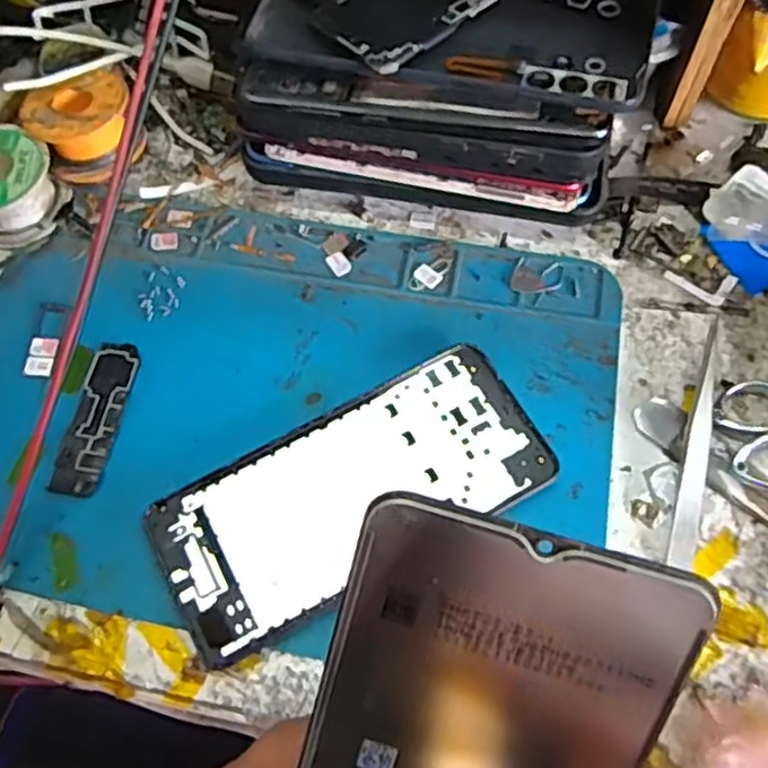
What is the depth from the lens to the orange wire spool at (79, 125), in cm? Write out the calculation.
Edges: (90, 72), (90, 184)
Real span across the line of sight ≈ 5.7 cm
Span in pixels = 184 - 72 = 112 px
Focal length ≈ 740 px
Depth = focal length · real span / span in pixels = 740 · 5.7 / 112 = 37.7 cm
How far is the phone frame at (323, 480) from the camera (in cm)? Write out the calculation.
Edges: (172, 597), (524, 412)
Real span across the line of sight ≈ 16.7 cm
Span in pixels = √((524 - 172)² + (597 - 412)²) = 398 px
Depth = focal length · real span / span in pixels = 740 · 16.7 / 398 = 31.1 cm
